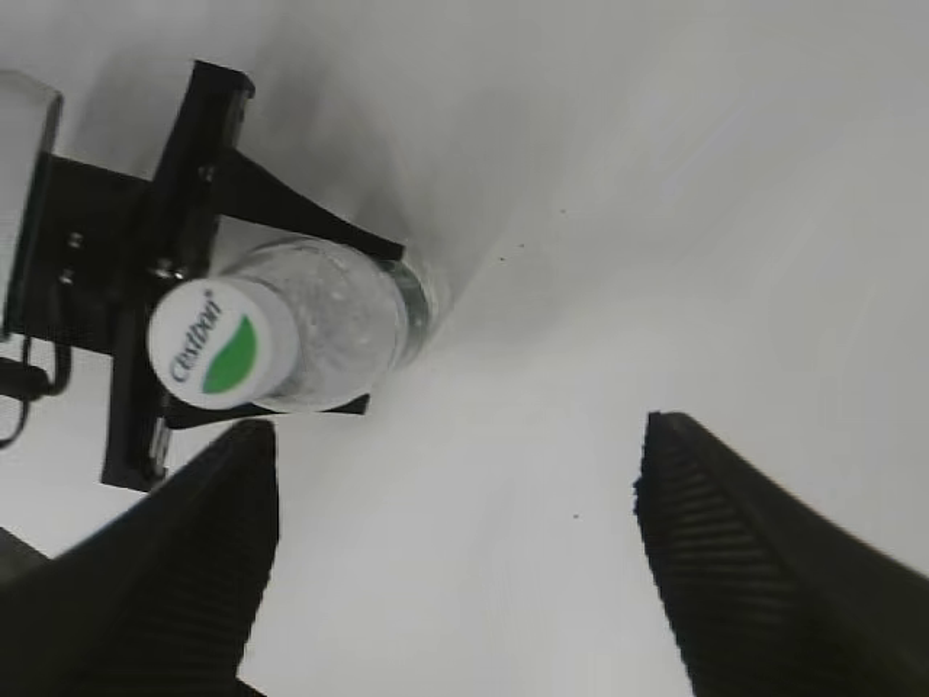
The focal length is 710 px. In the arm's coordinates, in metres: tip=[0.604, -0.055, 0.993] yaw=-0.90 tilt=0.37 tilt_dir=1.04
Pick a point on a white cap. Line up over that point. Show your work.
White cap: pixel (224, 340)
Going straight down, the gripper lands at: (516, 338)
Gap right in the picture ≈ -0.060 m
Gap up in the picture ≈ 0.017 m
Picture right, in the arm's axes = (cos(yaw), sin(yaw)) = (cos(-0.90), sin(-0.90)) = (0.622, -0.783)
Picture up, in the arm's axes = (-sin(yaw), cos(yaw)) = (0.783, 0.622)
Move = gap right × picture right + gap up × picture up = -0.060 × (0.622, -0.783) + 0.017 × (0.783, 0.622) = (-0.024, 0.058) m
Goal = tip + move = (0.604, -0.055) + (-0.024, 0.058) = (0.580, 0.003) m
Distance to move = √((-0.024)² + 0.058²) = 0.063 m
Lined up before the move (within 0.02 m)? 0.063 ≥ 0.02, so no
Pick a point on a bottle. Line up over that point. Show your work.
Bottle: pixel (298, 330)
Going straight down, the gripper lands at: (516, 338)
Gap right in the picture ≈ -0.051 m
Gap up in the picture ≈ 0.018 m
Picture right, in the arm's axes = (cos(yaw), sin(yaw)) = (cos(-0.90), sin(-0.90)) = (0.622, -0.783)
Picture up, in the arm's axes = (-sin(yaw), cos(yaw)) = (0.783, 0.622)
Move = gap right × picture right + gap up × picture up = -0.051 × (0.622, -0.783) + 0.018 × (0.783, 0.622) = (-0.018, 0.051) m
Goal = tip + move = (0.604, -0.055) + (-0.018, 0.051) = (0.586, -0.004) m
Distance to move = √((-0.018)² + 0.051²) = 0.054 m
Lined up before the move (within 0.02 m)? 0.054 ≥ 0.02, so no
